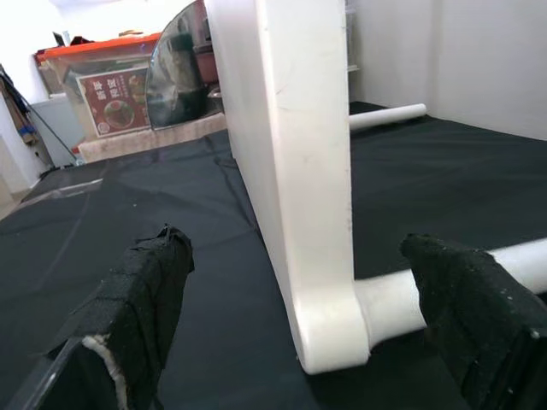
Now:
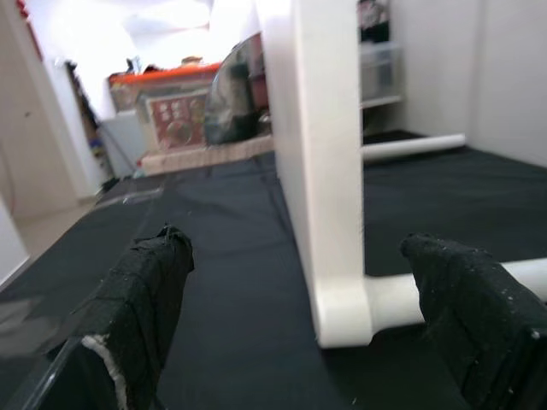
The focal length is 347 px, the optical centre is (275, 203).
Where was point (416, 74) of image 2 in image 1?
[373, 41]
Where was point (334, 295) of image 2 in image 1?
[320, 310]
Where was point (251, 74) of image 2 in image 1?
[196, 45]
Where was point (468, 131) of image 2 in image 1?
[428, 101]
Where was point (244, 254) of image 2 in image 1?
[201, 253]
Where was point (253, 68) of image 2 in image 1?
[197, 39]
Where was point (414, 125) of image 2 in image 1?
[371, 96]
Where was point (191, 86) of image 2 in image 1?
[127, 60]
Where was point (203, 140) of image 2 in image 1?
[147, 121]
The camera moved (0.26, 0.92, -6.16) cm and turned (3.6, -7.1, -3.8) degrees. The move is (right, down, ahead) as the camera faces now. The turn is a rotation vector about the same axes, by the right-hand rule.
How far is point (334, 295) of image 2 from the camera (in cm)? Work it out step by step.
Same point in image 1: (320, 310)
Lens distortion: small
Corrected for the turn = (320, 310) rotated by (-3.6, 7.1, 3.8) degrees = (358, 342)
Shift in y = 342 − 295 = 47 px
Pixels from centre = 342 − 203 = 139 px
Depth = (focal length × move down − pixels from centre × move ahead) / shift = (347 × 0.92 − 139 × (-6.16)) / 47 = (319.24 − (-856.24)) / 47 = 1175.48 / 47 = 25.0 cm
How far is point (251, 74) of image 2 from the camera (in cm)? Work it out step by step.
Same point in image 1: (196, 45)
Lens distortion: small
Corrected for the turn = (196, 45) rotated by (-3.6, 7.1, 3.8) degrees = (251, 70)
Shift in y = 70 − 74 = -4 px, too small to triangulate
Estimated depth ≈ 125.7 cm
